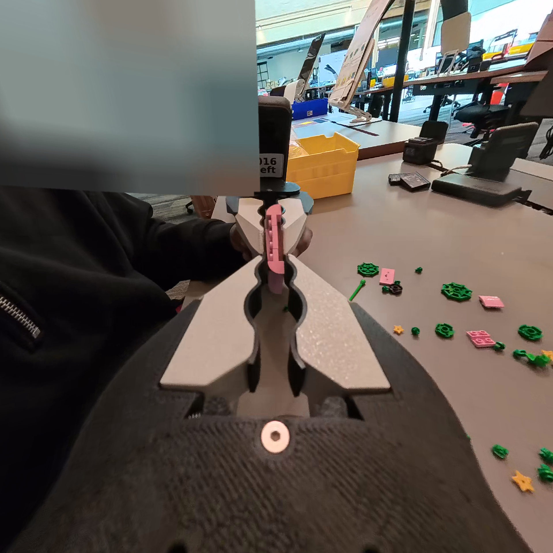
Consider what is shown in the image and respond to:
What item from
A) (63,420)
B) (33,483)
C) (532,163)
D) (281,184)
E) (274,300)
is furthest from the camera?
(532,163)

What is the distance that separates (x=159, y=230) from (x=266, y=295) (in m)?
0.214

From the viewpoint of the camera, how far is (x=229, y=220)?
0.549 metres

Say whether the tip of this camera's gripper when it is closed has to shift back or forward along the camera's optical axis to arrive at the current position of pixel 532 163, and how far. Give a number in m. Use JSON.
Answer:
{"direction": "forward", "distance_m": 0.370}

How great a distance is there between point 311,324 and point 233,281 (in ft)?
0.137

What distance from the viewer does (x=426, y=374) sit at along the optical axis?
0.067 metres

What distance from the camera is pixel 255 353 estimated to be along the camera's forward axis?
0.238 feet

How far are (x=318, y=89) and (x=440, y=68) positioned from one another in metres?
3.645

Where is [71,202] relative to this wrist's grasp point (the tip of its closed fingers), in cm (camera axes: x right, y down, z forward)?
(-21.6, -6.4, 9.2)

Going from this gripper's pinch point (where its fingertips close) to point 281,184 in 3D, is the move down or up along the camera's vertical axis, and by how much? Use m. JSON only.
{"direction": "up", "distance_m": 0.093}

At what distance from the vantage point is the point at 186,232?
369 mm

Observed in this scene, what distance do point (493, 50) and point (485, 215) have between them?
6418mm

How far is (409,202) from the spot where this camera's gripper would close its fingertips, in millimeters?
444

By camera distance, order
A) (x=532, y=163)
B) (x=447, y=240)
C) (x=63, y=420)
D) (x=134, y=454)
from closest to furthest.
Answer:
(x=134, y=454) < (x=63, y=420) < (x=447, y=240) < (x=532, y=163)

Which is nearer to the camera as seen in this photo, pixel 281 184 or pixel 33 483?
pixel 33 483

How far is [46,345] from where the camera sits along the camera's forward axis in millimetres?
172

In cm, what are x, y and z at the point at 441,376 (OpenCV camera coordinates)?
(14.6, 8.9, 20.6)

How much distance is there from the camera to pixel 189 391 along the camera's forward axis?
6.3 centimetres

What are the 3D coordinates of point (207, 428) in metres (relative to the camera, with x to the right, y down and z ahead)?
(-0.015, 0.033, 0.051)

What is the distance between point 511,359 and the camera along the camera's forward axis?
0.207 m

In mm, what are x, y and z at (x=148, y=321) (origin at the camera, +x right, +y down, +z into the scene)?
(-159, 56, 287)

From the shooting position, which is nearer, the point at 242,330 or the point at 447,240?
the point at 242,330

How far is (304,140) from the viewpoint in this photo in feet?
2.154

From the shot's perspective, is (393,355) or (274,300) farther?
(274,300)

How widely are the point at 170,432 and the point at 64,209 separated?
29.0cm

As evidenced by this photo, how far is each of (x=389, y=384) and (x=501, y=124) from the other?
3059 mm

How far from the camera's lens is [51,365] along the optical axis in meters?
0.171
